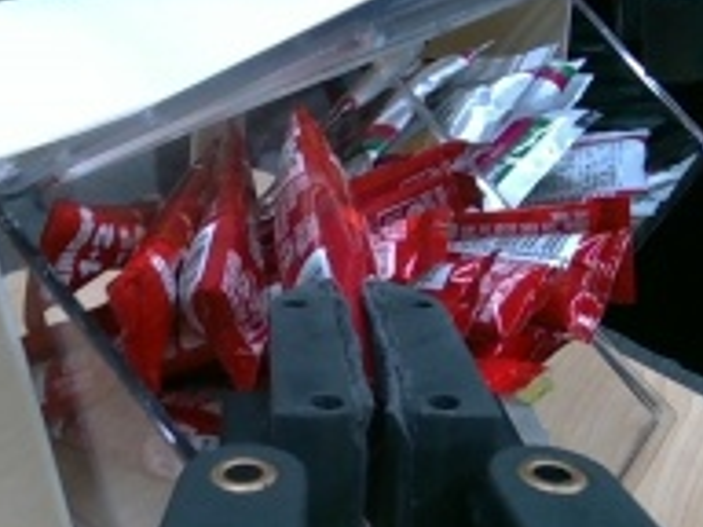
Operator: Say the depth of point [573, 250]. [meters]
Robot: 0.191 m
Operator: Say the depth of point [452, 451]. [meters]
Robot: 0.077 m
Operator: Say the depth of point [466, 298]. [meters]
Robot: 0.167 m
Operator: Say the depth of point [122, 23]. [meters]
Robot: 0.191 m
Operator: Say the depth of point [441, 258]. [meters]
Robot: 0.169 m
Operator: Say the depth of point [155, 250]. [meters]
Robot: 0.156 m
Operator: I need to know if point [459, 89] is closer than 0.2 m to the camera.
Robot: No
